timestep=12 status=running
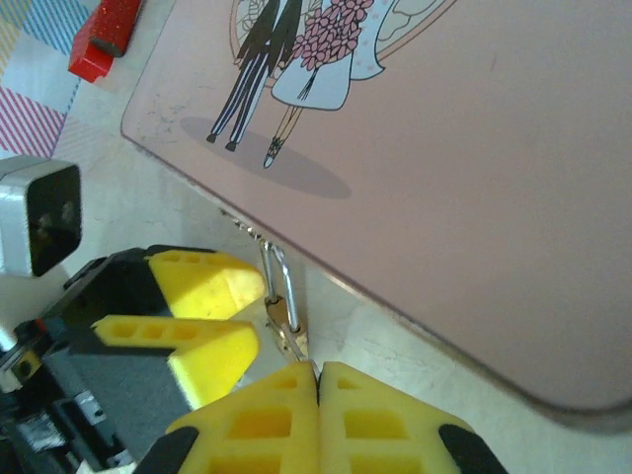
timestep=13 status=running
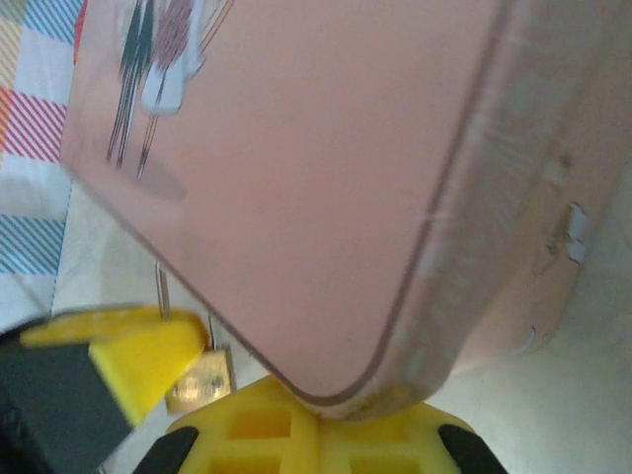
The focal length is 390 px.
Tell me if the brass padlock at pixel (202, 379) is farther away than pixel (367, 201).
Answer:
yes
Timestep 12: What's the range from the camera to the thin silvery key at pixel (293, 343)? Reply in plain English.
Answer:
It's 201 millimeters away.
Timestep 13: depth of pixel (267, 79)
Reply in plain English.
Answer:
81 millimeters, roughly.
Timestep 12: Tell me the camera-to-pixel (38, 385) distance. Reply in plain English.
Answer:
Close to 155 millimeters.
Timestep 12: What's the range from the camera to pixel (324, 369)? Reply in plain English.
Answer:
87 millimeters, roughly.
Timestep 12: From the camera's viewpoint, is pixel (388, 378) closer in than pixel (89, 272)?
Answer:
yes
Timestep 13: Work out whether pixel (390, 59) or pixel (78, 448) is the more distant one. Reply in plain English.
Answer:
Pixel (78, 448) lies farther out.
